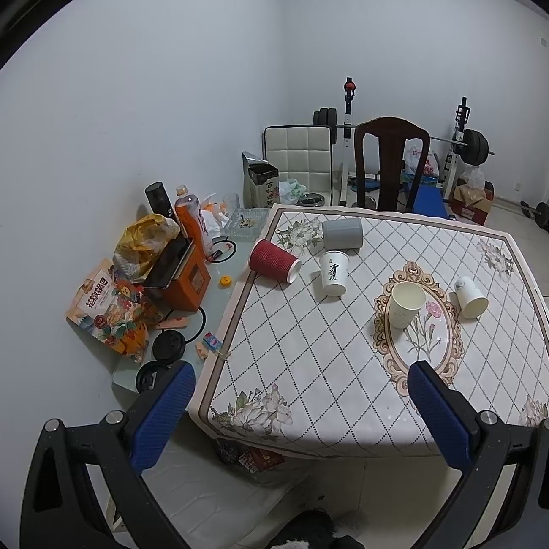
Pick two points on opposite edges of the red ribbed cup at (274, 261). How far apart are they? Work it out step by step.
Physical span ≈ 8.0 cm
Edge pixels: (266, 277), (282, 248)
Span in the image = √((282 - 266)² + (277 - 248)²) = 33 px
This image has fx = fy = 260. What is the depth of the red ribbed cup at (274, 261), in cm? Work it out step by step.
Distance = focal length × physical span / span in the image = 260 × 8.0 / 33 = 63.0 cm
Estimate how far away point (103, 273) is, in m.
0.46
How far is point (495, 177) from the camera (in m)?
2.03
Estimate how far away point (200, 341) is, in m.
0.56
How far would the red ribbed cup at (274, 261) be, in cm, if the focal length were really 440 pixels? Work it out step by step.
Distance = focal length × physical span / span in the image = 440 × 8.0 / 33 = 106.7 cm
